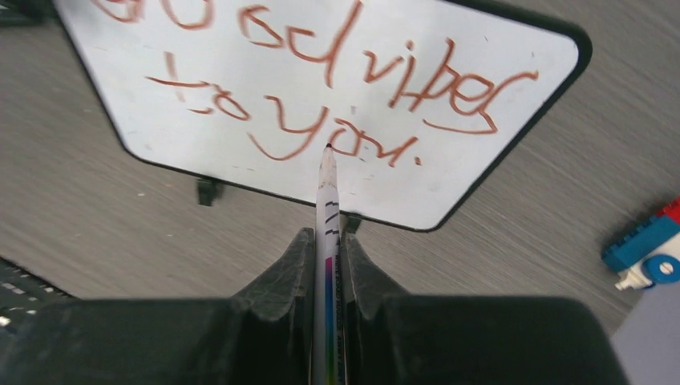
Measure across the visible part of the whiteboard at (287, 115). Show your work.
Physical span ≈ 31.0 cm
Edge pixels: (109, 115), (539, 115)
Span in the image = 539 - 109 = 430 px
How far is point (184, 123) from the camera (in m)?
0.266
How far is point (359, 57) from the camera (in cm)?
19.5
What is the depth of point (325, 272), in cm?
11.7
